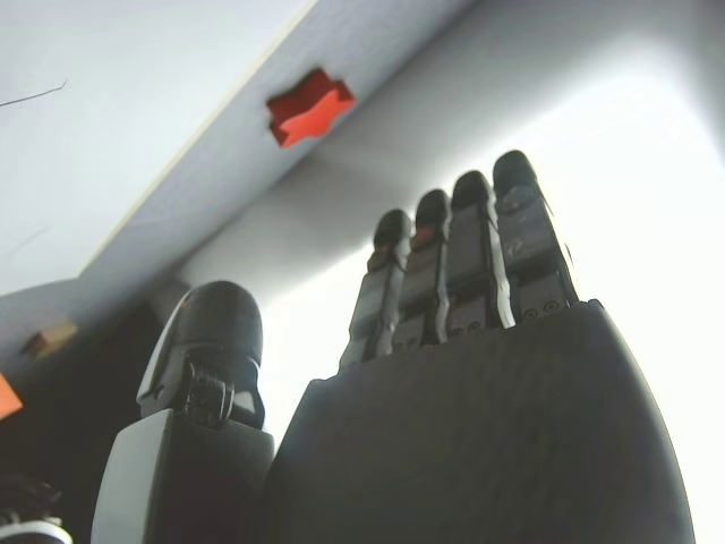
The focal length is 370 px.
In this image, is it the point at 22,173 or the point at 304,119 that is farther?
the point at 304,119

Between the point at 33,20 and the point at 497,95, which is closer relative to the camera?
the point at 33,20

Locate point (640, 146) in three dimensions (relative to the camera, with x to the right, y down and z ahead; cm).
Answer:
(17.9, -10.1, 26.3)

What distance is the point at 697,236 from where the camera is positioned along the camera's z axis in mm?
275

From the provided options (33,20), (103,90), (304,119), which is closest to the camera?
(33,20)

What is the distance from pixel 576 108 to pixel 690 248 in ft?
0.452

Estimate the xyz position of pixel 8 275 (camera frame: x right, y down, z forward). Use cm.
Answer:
(-22.7, -0.8, 21.7)

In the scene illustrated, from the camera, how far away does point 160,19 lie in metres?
0.116

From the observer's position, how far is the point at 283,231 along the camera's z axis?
396mm

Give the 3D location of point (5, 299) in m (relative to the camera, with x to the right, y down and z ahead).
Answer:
(-0.259, 0.007, 0.246)

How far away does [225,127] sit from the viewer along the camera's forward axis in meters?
0.216

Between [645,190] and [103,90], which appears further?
[645,190]

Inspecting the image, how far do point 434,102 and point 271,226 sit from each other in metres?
0.209

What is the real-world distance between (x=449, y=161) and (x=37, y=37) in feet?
0.835

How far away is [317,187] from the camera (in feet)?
1.196

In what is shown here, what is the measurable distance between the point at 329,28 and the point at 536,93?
0.156 metres

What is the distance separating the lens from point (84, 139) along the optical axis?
150 mm

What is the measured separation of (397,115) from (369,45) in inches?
3.09

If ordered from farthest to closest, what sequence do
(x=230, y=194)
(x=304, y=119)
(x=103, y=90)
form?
(x=230, y=194) → (x=304, y=119) → (x=103, y=90)

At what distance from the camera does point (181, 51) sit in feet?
0.444

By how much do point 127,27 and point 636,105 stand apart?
292mm

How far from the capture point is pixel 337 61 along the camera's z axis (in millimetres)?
222

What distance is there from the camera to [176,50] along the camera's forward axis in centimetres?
13.3
